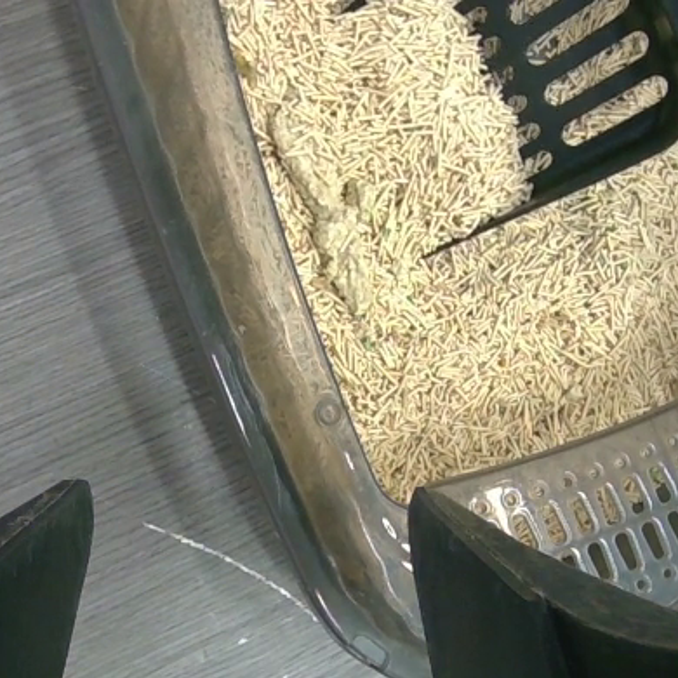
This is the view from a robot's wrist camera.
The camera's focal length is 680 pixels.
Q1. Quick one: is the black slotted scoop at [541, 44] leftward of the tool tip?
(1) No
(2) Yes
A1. 1

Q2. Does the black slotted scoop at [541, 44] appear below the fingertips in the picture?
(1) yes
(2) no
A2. 2

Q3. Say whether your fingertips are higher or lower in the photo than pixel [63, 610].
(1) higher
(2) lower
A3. 1

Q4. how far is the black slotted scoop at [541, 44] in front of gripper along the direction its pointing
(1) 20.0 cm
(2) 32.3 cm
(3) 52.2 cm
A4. 1

